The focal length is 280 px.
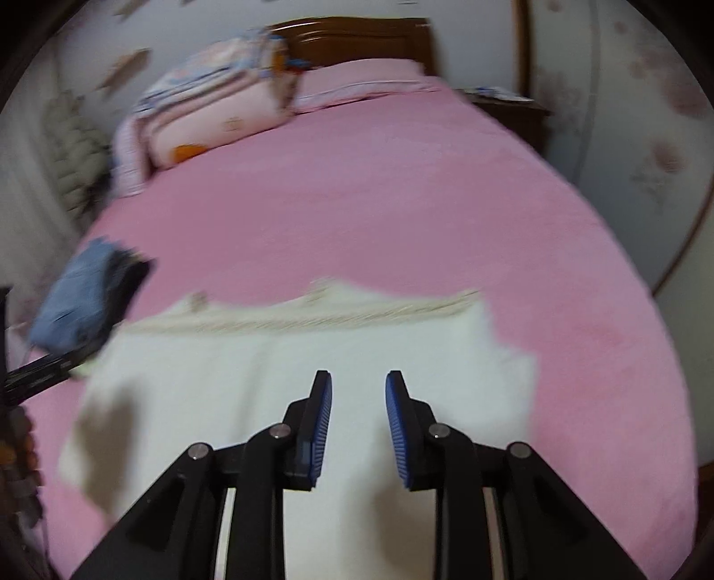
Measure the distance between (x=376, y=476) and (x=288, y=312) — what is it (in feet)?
0.632

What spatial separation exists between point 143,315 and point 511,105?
61.65 inches

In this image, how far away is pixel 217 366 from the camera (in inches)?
10.46

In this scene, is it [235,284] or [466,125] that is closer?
[235,284]

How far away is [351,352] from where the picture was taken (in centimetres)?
25.0

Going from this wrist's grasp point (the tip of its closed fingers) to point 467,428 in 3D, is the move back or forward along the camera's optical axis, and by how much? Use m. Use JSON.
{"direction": "forward", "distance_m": 0.048}

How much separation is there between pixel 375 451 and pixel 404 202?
0.343 metres

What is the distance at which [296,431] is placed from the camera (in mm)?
78

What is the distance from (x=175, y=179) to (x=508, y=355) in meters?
1.109

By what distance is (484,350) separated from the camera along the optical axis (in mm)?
217

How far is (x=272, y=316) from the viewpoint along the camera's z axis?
29.7cm

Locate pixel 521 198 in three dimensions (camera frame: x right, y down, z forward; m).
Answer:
(0.266, -0.174, 0.360)

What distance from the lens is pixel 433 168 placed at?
1.467 ft

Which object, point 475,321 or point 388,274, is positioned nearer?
point 475,321

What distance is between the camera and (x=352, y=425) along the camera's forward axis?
0.207 m

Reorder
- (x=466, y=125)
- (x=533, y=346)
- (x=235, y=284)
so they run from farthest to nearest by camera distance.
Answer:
1. (x=466, y=125)
2. (x=235, y=284)
3. (x=533, y=346)

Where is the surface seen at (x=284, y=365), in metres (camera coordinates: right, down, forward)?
(-0.071, 0.059, 0.254)

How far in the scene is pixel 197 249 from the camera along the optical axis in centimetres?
42.9

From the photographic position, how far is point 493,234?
319mm

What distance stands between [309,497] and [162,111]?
4.362 feet

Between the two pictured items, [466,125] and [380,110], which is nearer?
[466,125]

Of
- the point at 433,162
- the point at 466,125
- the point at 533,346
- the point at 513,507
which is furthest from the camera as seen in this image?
the point at 466,125

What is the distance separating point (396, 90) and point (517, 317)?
44.12 inches

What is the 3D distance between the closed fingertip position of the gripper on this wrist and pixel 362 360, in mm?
114

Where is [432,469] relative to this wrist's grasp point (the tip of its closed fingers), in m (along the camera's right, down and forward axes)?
(0.020, 0.009, -0.065)

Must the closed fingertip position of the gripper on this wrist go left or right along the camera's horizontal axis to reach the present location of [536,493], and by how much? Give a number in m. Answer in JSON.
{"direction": "right", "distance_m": 0.046}

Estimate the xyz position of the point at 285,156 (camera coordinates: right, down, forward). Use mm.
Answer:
(-188, -387, 617)
